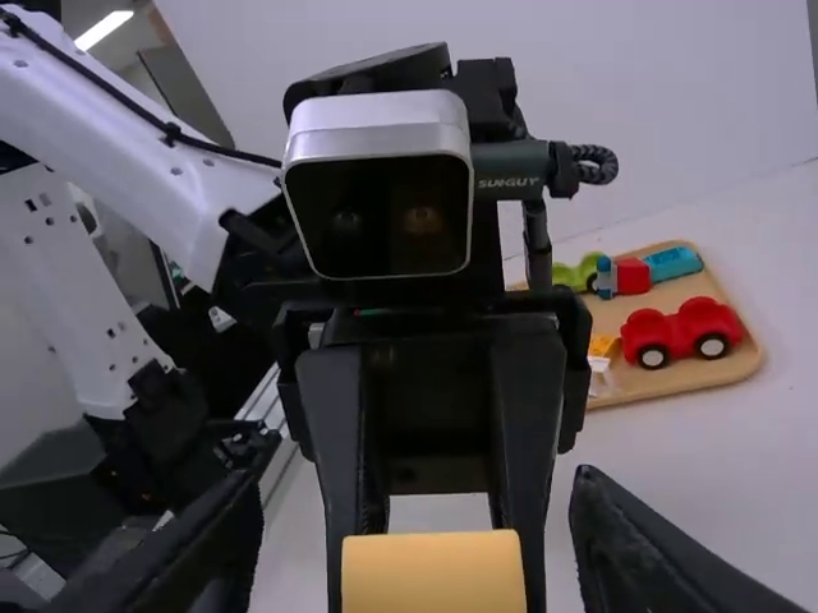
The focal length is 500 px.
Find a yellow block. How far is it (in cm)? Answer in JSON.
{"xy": [441, 571], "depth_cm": 8.6}
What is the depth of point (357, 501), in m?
0.115
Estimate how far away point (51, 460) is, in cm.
61.3
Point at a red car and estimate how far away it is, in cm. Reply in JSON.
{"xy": [706, 328], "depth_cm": 42.6}
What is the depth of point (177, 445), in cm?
44.0
